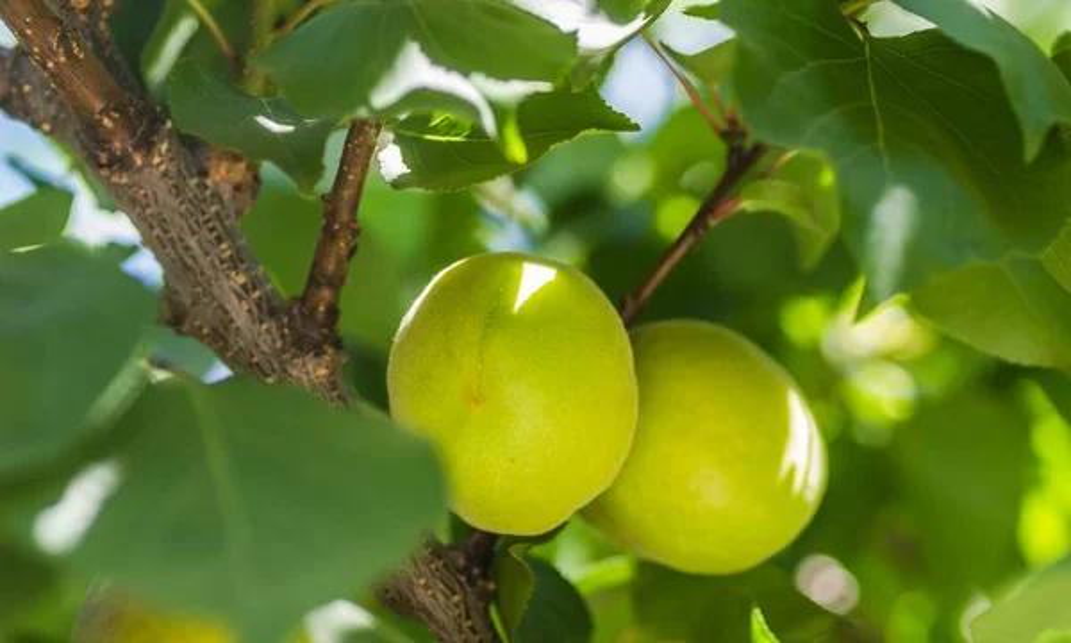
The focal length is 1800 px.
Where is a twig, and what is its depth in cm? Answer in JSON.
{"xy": [340, 227], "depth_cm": 28.3}
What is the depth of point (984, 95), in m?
0.259
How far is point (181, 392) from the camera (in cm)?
22.2
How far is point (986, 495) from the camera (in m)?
0.397
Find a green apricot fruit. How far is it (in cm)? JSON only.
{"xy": [516, 390], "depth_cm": 26.8}
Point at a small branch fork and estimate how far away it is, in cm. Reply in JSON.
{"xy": [714, 197], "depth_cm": 31.6}
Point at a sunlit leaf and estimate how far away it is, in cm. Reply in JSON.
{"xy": [477, 149], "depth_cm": 27.9}
